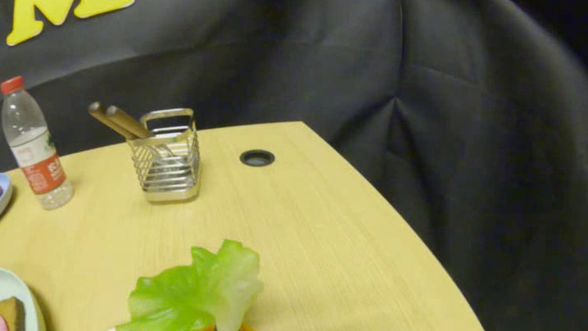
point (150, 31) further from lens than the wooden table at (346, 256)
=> yes
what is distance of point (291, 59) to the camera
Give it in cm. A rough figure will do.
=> 65 centimeters
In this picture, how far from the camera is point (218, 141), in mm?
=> 497 millimeters
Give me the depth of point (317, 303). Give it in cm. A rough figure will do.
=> 20 centimeters
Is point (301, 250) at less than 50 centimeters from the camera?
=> yes
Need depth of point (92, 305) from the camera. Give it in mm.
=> 150 millimeters
